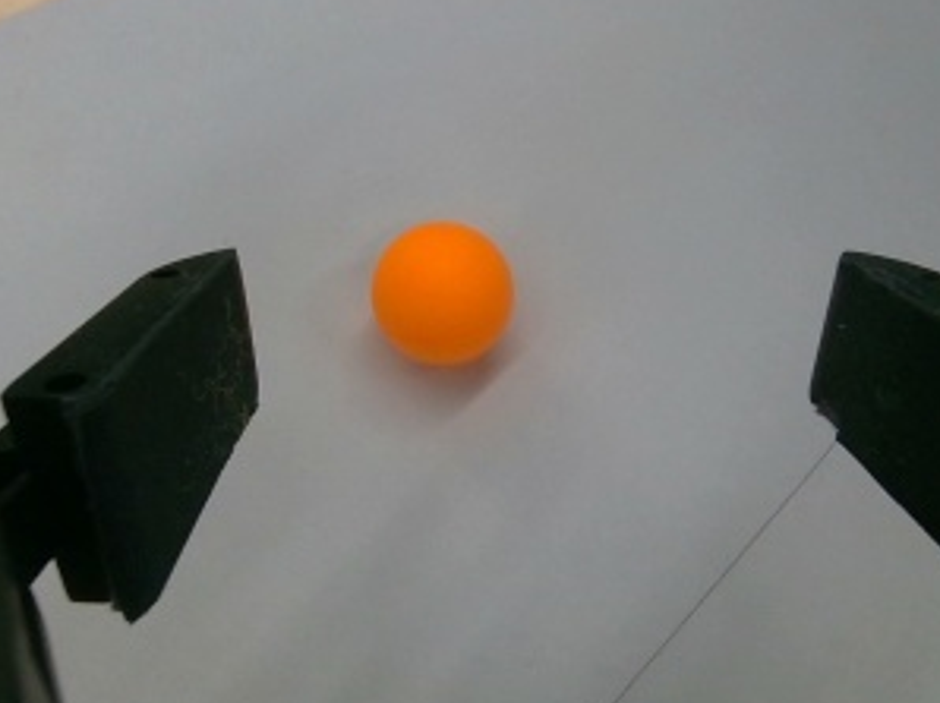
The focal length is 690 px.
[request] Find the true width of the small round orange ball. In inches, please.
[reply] 1.6 inches
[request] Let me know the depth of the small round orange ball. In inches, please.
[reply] 7.0 inches
